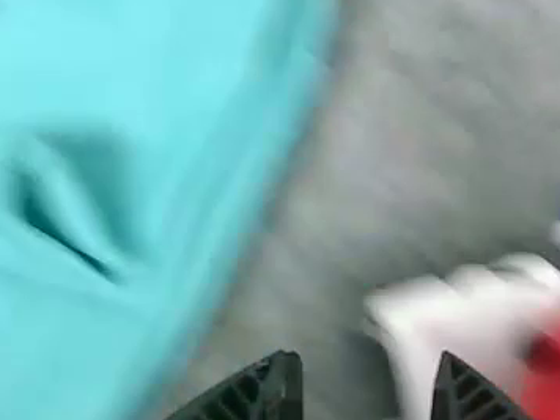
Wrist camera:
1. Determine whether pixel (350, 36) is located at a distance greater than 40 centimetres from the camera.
no
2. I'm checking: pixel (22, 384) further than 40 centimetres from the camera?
no
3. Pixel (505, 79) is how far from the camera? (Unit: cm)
23
